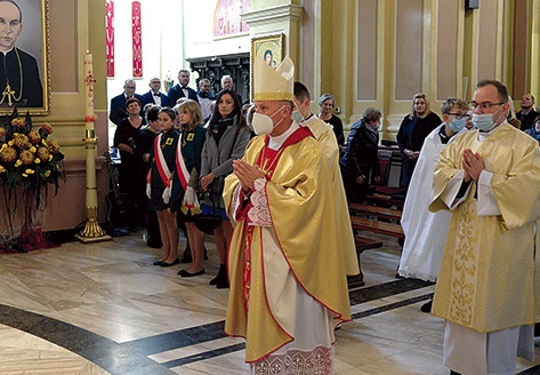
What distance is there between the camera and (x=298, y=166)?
3556 mm

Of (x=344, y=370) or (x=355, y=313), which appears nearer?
(x=344, y=370)

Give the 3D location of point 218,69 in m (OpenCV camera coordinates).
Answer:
(-1.12, -2.57, 15.36)

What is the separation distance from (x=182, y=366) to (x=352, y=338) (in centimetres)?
122

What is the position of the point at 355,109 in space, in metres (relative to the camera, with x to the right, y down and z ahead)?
(1.33, -1.21, 10.89)

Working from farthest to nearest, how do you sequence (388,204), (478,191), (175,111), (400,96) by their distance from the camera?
(400,96) > (388,204) > (175,111) > (478,191)

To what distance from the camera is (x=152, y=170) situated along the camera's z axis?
7.18m

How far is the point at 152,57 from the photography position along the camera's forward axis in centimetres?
1728

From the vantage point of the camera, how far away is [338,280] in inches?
143

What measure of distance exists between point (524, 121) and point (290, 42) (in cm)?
382

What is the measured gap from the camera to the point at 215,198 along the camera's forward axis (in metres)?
6.26

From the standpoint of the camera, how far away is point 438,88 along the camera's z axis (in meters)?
10.4

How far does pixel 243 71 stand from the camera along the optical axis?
1448cm

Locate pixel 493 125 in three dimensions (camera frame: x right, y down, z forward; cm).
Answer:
(123, -34, 383)

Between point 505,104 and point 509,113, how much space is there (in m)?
0.44

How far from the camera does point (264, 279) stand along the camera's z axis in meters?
3.50

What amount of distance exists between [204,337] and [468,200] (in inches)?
82.5

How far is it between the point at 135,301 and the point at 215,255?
186 cm

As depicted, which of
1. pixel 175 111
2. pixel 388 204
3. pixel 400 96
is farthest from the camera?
pixel 400 96

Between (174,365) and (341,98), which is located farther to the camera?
(341,98)

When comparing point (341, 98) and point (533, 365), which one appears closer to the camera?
point (533, 365)

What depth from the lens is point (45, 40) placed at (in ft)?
26.5

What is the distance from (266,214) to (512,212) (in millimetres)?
1291
